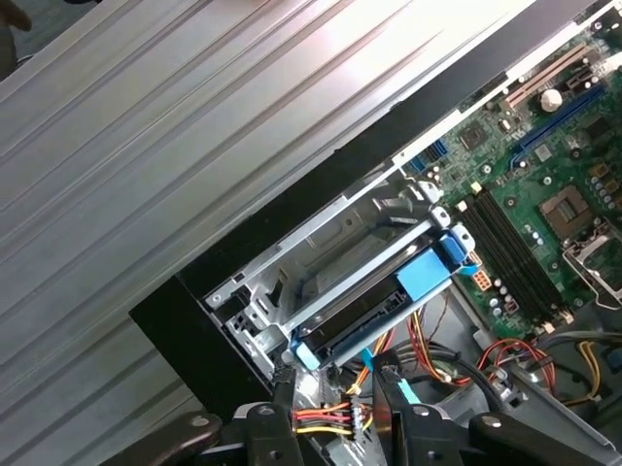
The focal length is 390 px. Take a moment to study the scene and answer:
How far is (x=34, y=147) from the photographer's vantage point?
0.371 meters

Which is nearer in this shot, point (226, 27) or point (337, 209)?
point (337, 209)

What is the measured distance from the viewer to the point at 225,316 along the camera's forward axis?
0.700 ft

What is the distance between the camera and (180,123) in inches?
14.62

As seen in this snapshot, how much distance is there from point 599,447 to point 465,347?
5.70 inches

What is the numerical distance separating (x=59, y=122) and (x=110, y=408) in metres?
0.292

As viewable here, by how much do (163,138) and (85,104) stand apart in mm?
82

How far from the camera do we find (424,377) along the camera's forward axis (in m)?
0.379

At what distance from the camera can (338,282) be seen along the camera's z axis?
231 millimetres

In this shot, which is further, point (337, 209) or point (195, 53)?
point (195, 53)

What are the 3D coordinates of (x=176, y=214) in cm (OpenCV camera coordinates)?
(-13.3, -2.3, 37.9)

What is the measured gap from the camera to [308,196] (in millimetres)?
204

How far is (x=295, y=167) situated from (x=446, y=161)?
142 millimetres

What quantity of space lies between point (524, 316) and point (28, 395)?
506mm

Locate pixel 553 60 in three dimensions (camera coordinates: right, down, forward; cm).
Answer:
(22.1, -16.1, 34.6)

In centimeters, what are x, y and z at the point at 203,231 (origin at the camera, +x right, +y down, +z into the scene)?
(-10.6, -0.6, 38.0)

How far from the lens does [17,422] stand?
0.394 metres

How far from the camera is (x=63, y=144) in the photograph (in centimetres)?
37.2

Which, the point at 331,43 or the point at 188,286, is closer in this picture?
the point at 188,286

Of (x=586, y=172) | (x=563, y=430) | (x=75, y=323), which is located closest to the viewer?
(x=563, y=430)

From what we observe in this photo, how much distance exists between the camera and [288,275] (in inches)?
14.96

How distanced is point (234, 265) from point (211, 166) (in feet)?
0.647

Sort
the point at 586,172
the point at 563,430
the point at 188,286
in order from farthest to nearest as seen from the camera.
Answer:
1. the point at 586,172
2. the point at 563,430
3. the point at 188,286
